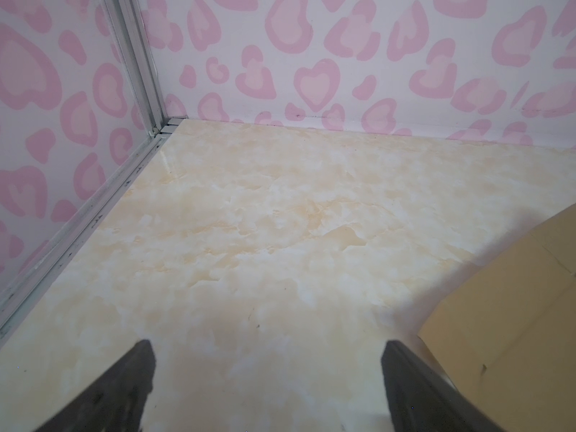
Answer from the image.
Would you say the spot at x=63, y=232 is behind the paper box seen at x=537, y=317, depth-wise, from the camera's view? Reply YES or NO.
YES.

distance from camera to the spot at x=183, y=72? Report lengths in m. Reply in plain English.
The spot at x=183, y=72 sits about 0.401 m away.

Who's closer to the camera, the spot at x=539, y=133 or the spot at x=148, y=410? Reply in plain English.
That would be the spot at x=148, y=410.

Say the depth of the spot at x=156, y=205. Report lengths in m. Reply in plain English.
Looks like 0.272 m.

